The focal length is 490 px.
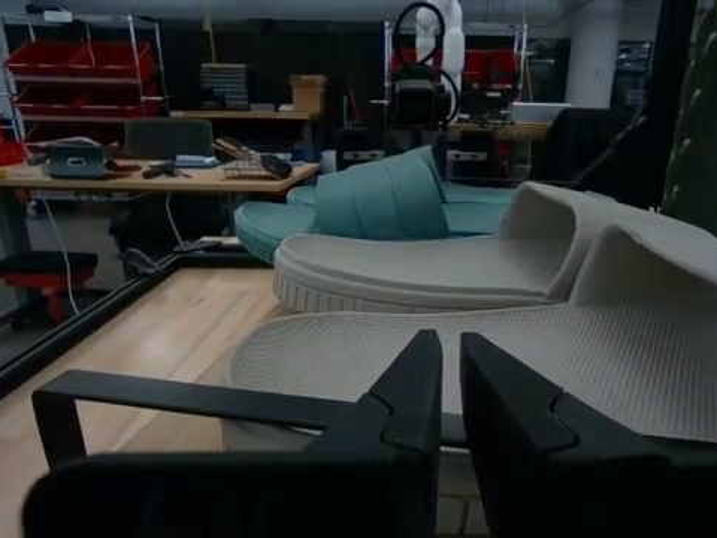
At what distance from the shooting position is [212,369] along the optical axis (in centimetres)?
49.3

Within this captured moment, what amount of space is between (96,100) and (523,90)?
439.0 cm

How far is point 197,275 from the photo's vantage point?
0.76 meters

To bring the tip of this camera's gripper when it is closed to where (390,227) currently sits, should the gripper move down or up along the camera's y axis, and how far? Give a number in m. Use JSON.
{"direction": "up", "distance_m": 0.045}

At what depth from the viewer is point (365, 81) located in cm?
512.2

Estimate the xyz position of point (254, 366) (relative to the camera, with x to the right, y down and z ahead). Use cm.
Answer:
(-3.1, 2.9, 14.8)

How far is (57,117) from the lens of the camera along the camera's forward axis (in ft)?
16.84

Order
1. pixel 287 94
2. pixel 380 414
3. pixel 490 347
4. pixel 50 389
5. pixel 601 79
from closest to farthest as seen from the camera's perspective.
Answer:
pixel 380 414
pixel 490 347
pixel 50 389
pixel 601 79
pixel 287 94

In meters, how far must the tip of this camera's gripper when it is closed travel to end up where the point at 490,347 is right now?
0.02

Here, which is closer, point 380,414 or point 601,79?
point 380,414

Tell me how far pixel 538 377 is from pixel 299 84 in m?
5.55

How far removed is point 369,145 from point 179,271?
0.39 m

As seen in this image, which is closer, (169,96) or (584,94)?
(584,94)

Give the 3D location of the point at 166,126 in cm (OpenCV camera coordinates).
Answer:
(-113.1, -84.8, 299.9)

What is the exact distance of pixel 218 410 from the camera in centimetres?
12.4

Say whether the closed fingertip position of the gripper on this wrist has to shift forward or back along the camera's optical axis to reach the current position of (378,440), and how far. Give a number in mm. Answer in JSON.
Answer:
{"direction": "back", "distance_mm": 47}

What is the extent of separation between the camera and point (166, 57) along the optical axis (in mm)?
5159

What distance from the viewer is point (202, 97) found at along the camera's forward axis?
5216 mm

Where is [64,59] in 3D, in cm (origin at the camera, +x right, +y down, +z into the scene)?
(-295.4, -212.7, 520.1)

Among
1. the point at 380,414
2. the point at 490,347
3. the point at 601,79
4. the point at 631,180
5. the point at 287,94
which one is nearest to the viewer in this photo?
the point at 380,414

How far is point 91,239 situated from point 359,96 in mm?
3070

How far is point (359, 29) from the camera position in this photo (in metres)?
5.05

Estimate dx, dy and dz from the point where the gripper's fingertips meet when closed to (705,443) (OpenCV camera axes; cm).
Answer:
(6.5, 2.3, 0.3)

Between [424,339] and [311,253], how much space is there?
0.15 m

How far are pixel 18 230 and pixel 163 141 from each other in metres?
0.89

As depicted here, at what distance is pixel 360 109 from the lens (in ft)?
17.00

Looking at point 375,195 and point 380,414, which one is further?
point 375,195
